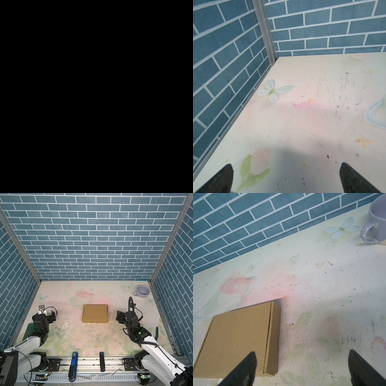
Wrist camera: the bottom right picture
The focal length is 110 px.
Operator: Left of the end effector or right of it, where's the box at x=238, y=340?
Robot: left
